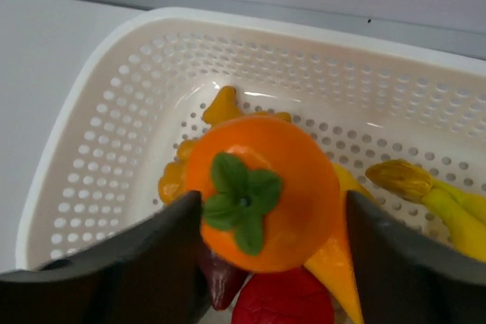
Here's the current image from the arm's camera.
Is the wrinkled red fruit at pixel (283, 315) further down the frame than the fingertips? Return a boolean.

true

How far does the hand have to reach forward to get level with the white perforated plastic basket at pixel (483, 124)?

7.6 cm

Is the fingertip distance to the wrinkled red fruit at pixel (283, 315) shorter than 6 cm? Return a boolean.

false

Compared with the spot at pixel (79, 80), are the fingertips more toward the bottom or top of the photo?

bottom

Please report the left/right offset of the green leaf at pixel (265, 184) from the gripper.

left 0.3 cm

